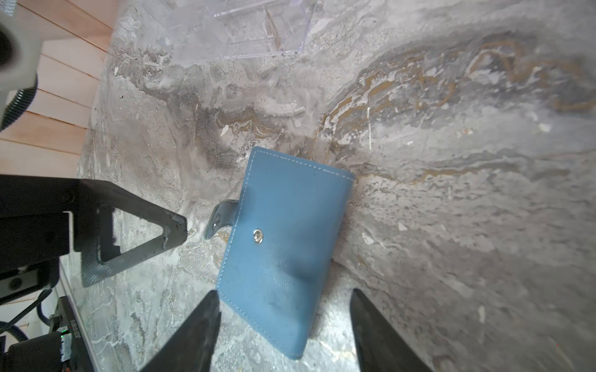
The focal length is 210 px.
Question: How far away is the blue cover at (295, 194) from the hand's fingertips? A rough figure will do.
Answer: 0.05 meters

